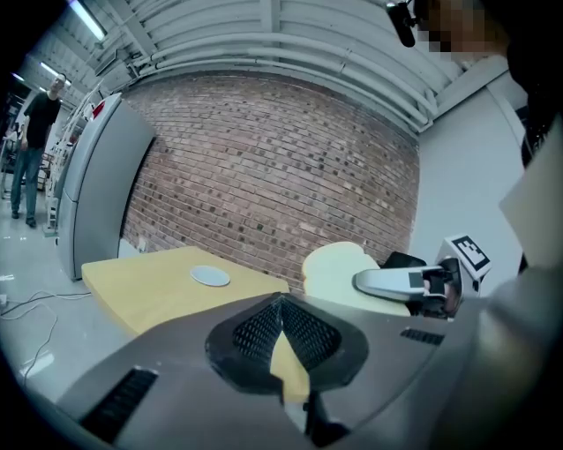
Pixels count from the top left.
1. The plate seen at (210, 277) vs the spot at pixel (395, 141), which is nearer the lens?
The plate seen at (210, 277)
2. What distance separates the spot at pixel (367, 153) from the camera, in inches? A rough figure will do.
39 in
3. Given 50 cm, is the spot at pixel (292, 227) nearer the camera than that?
No
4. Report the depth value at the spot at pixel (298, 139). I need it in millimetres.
966 mm
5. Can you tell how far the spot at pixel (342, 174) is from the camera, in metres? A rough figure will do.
0.97 m
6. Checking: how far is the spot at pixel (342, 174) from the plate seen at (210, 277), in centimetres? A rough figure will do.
110 cm
